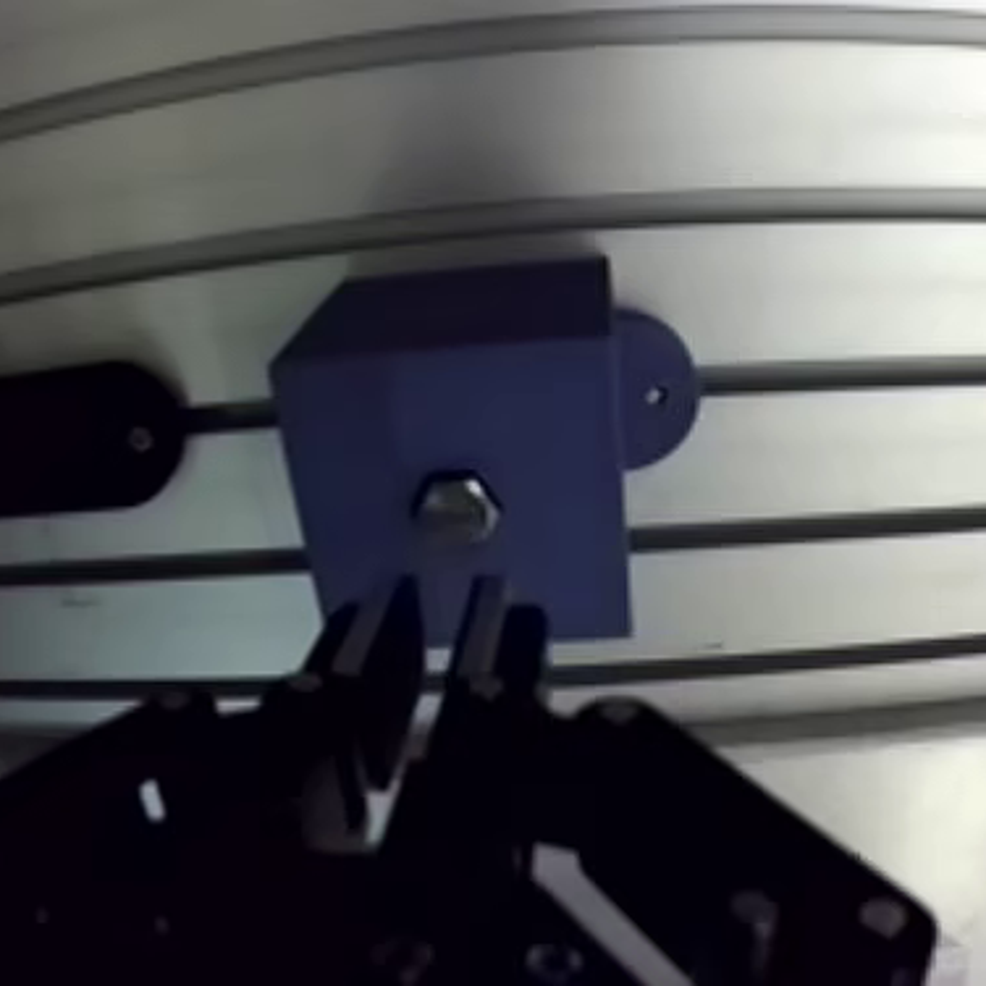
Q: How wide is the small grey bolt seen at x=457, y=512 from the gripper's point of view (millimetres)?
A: My estimate is 19 millimetres.
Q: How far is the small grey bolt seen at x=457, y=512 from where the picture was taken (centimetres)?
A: Somewhere near 21.8 centimetres.
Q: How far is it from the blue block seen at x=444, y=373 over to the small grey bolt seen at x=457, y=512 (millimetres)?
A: Just about 31 millimetres.
